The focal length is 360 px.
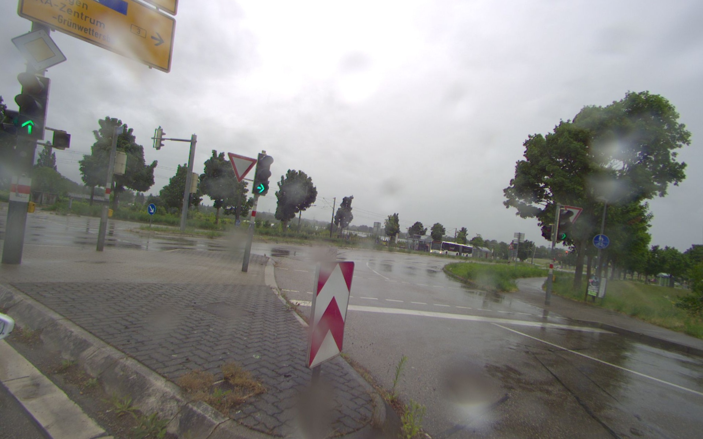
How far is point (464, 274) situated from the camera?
18.9 m

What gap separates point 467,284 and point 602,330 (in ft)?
24.6

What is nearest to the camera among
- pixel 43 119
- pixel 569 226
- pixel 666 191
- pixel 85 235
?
pixel 43 119

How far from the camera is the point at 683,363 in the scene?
7.16 m

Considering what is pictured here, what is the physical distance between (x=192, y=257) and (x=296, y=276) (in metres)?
3.50

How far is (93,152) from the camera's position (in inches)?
1408

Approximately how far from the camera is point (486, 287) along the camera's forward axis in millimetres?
15957

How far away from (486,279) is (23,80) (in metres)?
17.9

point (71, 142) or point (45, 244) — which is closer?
point (71, 142)

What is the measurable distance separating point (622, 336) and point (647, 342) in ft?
1.81

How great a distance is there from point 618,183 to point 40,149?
1953cm

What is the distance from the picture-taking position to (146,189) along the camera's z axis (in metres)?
38.8

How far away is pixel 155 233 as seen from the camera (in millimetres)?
18846

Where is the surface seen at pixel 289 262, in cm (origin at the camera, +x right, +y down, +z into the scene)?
(-265, 135, 1507)

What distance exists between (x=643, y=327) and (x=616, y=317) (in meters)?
1.98

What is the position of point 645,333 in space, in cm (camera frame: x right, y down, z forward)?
(759, 261, 938)

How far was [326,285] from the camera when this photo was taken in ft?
34.3

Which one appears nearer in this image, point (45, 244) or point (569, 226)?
point (45, 244)

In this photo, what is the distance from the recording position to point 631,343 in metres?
8.52

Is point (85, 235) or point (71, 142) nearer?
point (71, 142)

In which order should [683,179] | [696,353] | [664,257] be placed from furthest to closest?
[664,257] → [683,179] → [696,353]

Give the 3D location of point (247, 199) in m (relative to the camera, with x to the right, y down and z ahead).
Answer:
(-18.30, -4.92, 62.64)

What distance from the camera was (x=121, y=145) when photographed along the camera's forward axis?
37.1m
